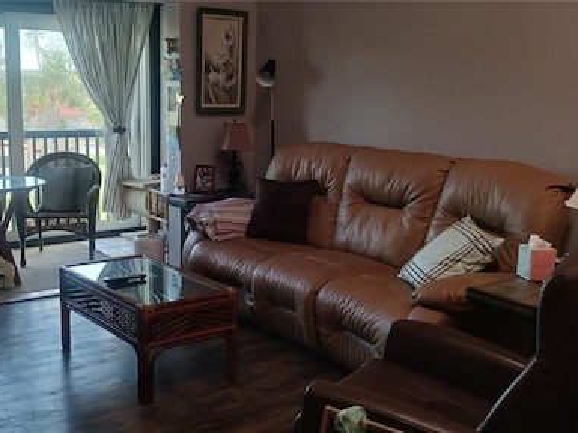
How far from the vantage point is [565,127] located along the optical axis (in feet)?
11.2

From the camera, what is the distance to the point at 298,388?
10.5 feet

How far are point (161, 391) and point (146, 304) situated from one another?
43 centimetres

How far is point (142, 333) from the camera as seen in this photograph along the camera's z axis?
292cm

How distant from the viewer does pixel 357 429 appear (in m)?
1.69

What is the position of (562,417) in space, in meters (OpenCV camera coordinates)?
(0.62, 0.45, 1.64)

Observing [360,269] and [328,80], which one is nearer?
[360,269]

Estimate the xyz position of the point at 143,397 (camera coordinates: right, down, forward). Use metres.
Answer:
(-0.61, 0.76, 2.98)

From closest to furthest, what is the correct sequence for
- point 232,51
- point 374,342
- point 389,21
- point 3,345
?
point 374,342
point 3,345
point 389,21
point 232,51

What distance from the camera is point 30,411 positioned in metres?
2.87

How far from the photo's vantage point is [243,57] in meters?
5.23

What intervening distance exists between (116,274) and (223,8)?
2419 mm

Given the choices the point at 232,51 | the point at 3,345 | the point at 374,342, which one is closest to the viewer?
the point at 374,342

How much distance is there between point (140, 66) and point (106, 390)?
3.78 metres

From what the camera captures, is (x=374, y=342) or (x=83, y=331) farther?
(x=83, y=331)

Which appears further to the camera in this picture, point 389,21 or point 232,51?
point 232,51

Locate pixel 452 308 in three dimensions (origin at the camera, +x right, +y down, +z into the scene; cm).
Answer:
(65, 37, 288)

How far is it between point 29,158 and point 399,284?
3.89 metres

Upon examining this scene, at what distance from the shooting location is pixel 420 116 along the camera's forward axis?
4130mm

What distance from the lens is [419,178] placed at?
3.73 metres

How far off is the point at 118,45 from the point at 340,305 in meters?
3.71

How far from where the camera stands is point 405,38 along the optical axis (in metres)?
4.17

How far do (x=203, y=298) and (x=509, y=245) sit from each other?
1377 millimetres
